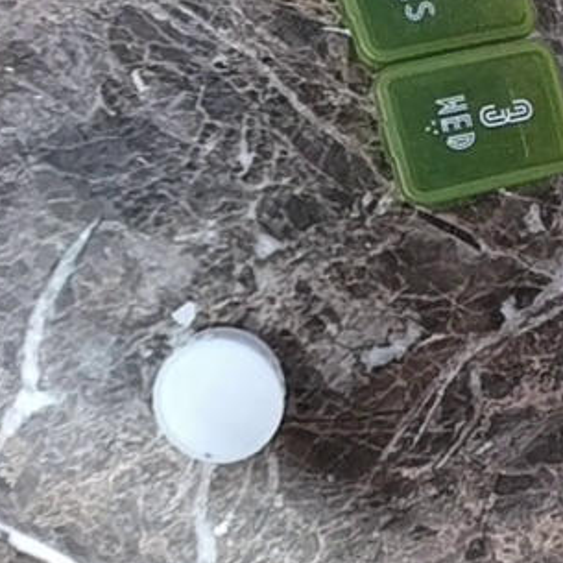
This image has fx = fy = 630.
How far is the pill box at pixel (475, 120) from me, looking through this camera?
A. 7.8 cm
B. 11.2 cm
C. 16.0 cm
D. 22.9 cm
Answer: B
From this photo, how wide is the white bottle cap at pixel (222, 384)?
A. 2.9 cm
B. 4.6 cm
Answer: A
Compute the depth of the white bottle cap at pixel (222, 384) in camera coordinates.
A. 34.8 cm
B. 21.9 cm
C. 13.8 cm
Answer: C
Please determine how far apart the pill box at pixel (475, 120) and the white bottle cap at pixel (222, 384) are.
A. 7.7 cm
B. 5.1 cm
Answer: A
